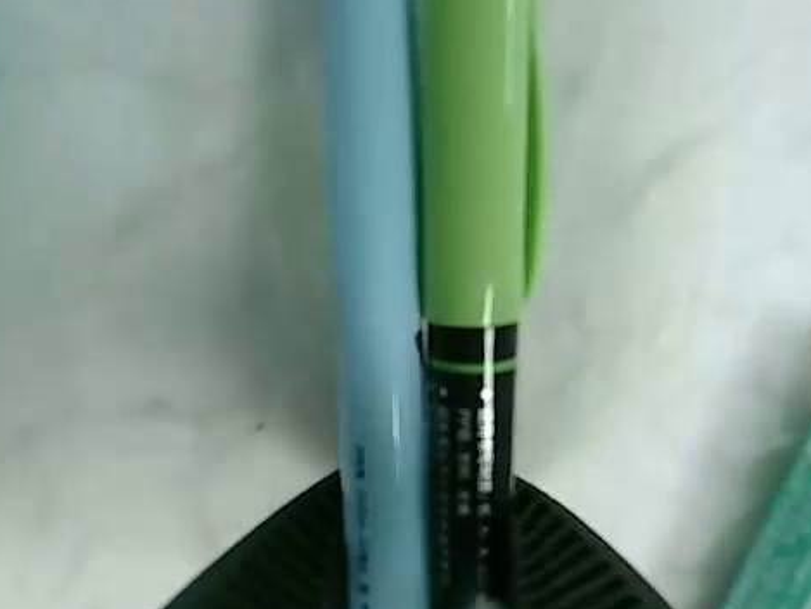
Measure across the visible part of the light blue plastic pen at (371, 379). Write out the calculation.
Physical span: about 1.1 cm
Opposite edges: (341, 381), (421, 378)
Apparent span = sqrt((421 - 341)^2 + (381 - 378)^2) = 80 px
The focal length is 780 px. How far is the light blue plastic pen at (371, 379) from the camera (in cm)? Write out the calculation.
Distance = focal length * physical span / apparent span = 780 * 1.1 / 80 = 10.7 cm
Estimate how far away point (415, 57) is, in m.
0.11
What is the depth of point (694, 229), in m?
0.13
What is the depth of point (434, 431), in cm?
11.1
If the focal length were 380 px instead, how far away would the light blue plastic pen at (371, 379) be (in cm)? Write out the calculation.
Distance = focal length * physical span / apparent span = 380 * 1.1 / 80 = 5.2 cm
